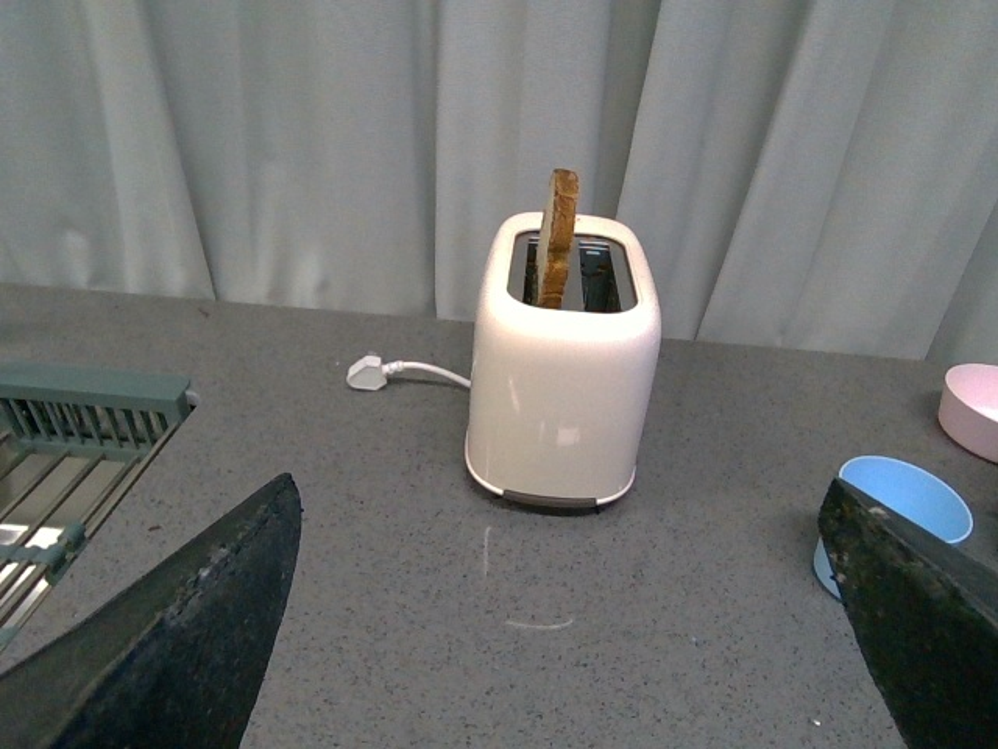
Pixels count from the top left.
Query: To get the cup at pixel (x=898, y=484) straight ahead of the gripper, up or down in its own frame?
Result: down
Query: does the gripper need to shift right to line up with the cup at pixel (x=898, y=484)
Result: Yes
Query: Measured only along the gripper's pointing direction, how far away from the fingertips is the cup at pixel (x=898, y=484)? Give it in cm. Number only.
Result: 26
